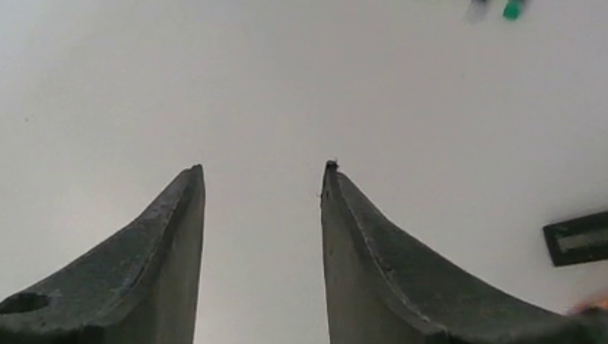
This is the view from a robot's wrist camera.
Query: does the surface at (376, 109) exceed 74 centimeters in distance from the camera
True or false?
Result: false
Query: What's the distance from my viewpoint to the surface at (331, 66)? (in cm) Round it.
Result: The camera is separated from the surface at (331, 66) by 42 centimeters.
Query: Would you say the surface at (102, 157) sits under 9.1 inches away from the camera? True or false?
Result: false
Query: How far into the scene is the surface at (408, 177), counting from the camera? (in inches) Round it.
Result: Along the camera's viewing axis, the surface at (408, 177) is 16 inches out.
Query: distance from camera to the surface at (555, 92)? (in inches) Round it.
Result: From the viewpoint of this photo, the surface at (555, 92) is 15 inches away.
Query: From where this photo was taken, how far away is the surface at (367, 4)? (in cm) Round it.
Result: The surface at (367, 4) is at a depth of 42 centimeters.
